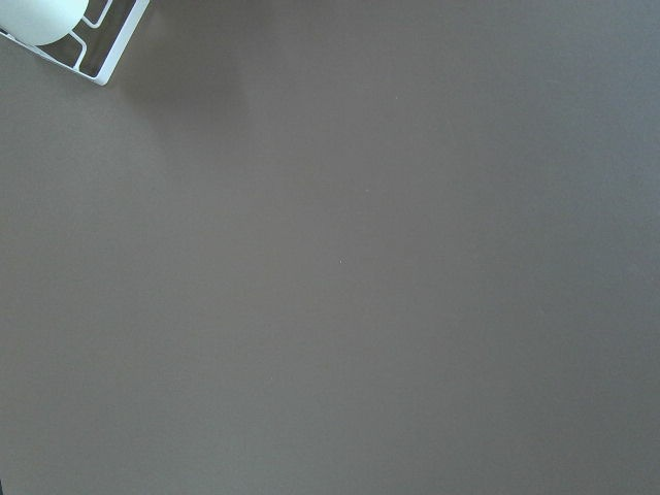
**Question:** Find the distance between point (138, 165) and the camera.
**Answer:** 42.7 centimeters

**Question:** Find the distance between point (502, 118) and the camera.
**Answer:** 39.4 centimeters

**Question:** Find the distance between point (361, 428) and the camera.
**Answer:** 38.7 centimeters

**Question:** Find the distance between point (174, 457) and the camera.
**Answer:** 40.2 centimeters

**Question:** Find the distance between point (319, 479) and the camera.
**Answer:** 38.7 centimeters

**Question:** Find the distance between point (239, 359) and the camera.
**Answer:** 40.3 centimeters

